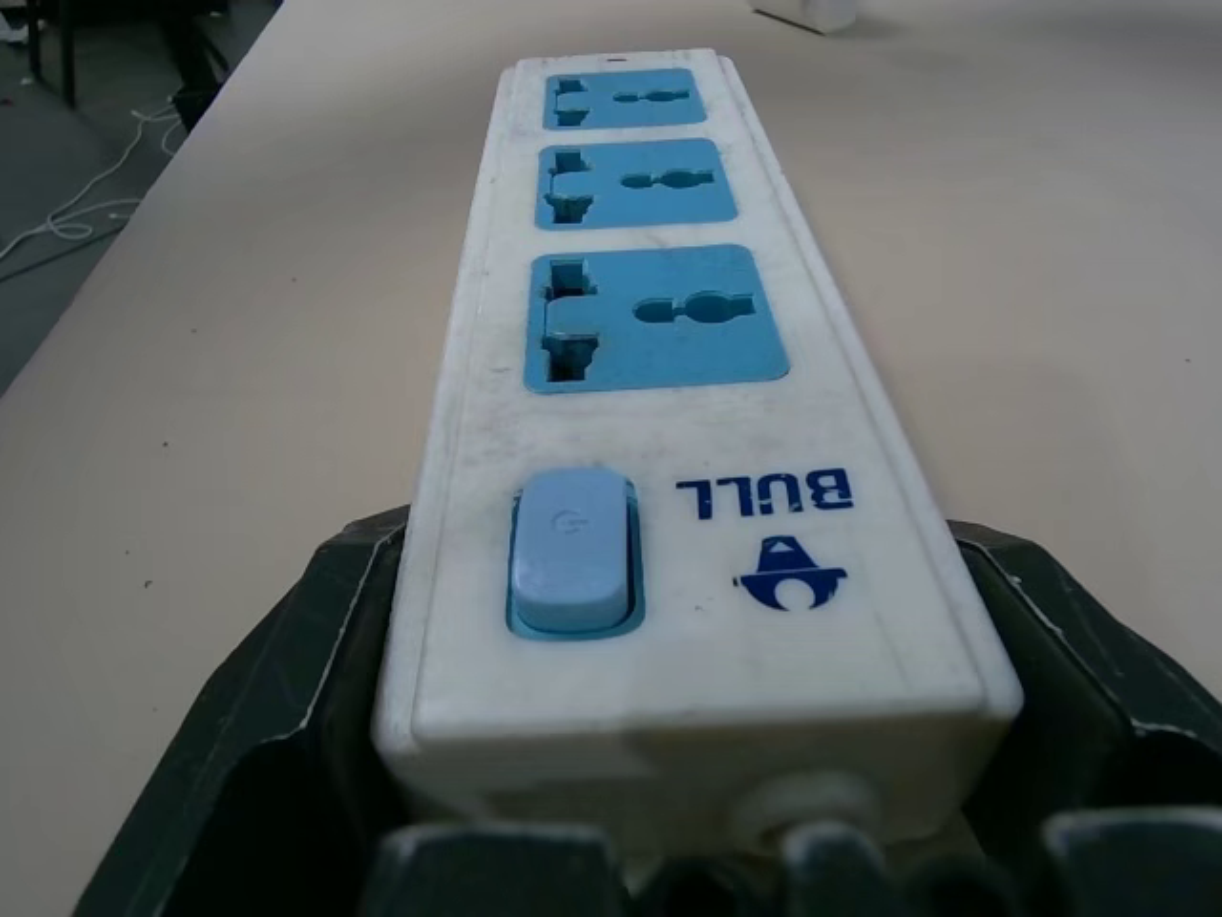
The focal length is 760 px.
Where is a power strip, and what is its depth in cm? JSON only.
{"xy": [690, 625], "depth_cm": 6.5}
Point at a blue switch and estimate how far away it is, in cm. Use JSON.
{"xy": [575, 554], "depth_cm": 6.6}
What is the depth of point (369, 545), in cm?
7.6
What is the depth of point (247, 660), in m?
0.06
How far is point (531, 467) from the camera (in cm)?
7.8
